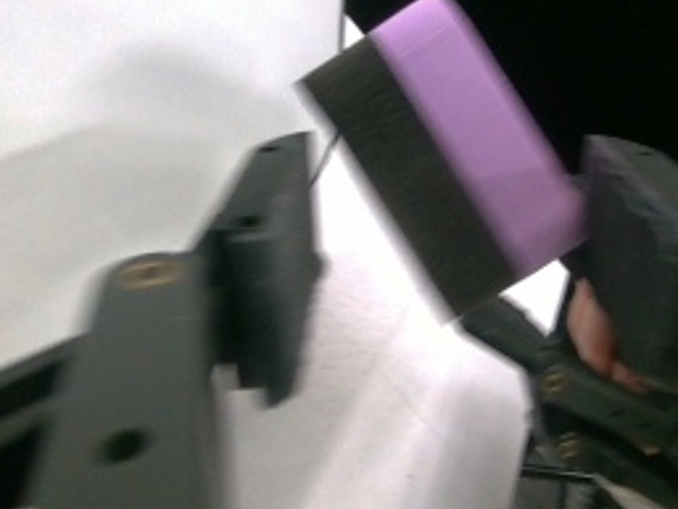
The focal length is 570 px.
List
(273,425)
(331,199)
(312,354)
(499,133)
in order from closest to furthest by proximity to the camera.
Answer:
(499,133) → (273,425) → (312,354) → (331,199)

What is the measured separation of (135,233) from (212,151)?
4.1cm

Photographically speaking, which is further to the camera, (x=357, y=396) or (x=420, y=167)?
(x=357, y=396)

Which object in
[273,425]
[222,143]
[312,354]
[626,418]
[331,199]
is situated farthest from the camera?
[331,199]

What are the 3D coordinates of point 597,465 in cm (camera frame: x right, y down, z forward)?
(7.9, 6.5, 16.8)

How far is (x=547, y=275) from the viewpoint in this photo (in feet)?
1.49

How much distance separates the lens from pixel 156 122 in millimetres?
188

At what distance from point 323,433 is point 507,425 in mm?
138

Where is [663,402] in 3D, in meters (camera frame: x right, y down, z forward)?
(0.099, 0.045, 0.164)

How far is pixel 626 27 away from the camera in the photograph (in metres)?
0.48

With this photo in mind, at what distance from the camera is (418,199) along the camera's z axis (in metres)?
0.13

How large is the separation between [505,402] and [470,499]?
7.6 centimetres

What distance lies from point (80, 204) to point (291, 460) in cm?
12.8

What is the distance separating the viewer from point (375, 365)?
292 millimetres

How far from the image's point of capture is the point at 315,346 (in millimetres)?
273

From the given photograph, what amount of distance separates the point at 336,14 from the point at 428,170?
0.16 m

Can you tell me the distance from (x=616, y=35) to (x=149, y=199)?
0.47 meters

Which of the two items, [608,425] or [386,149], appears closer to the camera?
[386,149]

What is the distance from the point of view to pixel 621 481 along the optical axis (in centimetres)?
16.7

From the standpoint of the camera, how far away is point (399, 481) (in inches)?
10.43

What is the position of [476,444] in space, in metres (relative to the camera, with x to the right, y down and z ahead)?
(0.076, 0.104, 0.309)

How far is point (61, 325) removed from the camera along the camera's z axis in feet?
0.54

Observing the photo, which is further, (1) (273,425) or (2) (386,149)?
(1) (273,425)
